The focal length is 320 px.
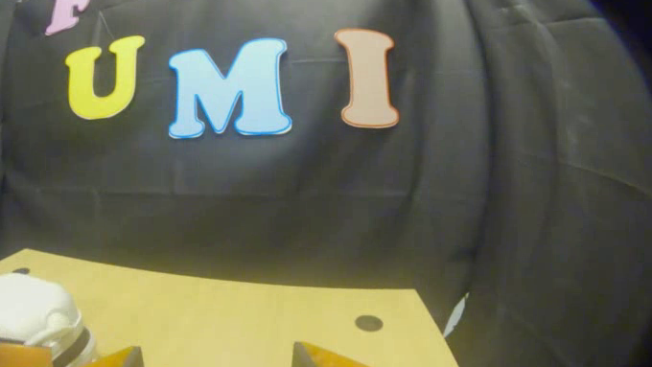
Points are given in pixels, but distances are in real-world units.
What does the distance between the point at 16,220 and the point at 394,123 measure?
4.673 ft

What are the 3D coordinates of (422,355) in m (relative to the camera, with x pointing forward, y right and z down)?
(0.435, 0.196, 0.313)

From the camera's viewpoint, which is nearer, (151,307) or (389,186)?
(151,307)

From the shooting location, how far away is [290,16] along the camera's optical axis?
30.02 inches

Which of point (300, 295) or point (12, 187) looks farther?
point (12, 187)

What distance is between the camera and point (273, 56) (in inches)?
30.22

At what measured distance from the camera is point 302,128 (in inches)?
30.56

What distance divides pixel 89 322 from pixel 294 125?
0.696 meters

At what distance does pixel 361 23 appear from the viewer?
0.760 metres

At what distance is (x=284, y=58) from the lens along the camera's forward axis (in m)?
0.767

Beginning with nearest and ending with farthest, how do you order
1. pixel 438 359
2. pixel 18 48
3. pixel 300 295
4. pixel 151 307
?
pixel 438 359
pixel 151 307
pixel 300 295
pixel 18 48

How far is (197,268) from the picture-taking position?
0.791 metres

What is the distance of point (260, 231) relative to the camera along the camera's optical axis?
0.792m

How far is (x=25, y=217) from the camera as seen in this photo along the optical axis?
2.453 ft

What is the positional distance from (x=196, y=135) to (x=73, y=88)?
21.42 inches

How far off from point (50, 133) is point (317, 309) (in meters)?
1.086

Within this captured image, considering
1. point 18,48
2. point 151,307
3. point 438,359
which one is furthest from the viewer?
point 18,48

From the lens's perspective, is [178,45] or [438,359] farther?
[178,45]

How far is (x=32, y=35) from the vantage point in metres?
0.724

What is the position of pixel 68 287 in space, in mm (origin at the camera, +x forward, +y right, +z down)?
(473, -567, 268)

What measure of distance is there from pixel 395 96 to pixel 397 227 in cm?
37.9

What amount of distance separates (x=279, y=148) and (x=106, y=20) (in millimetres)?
834

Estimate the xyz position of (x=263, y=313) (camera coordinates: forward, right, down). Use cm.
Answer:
(52.9, -10.6, 28.1)
